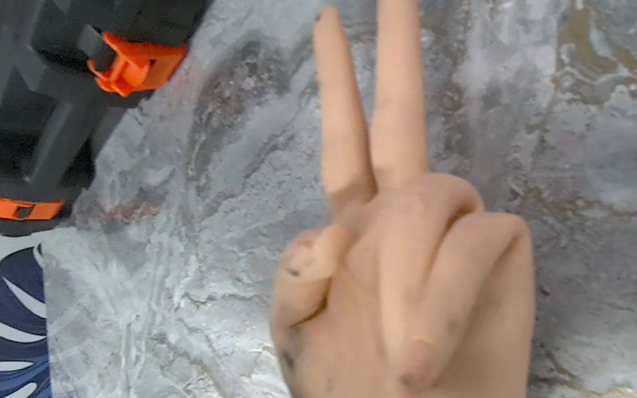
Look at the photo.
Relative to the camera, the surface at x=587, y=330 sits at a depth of 0.130 m.
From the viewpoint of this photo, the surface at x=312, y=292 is 0.136 m away.
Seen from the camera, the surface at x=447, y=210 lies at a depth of 0.120 m.
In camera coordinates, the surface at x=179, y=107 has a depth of 0.338 m.
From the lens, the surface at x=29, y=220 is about 0.482 m away.
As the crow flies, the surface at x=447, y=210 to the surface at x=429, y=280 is 0.020 m.
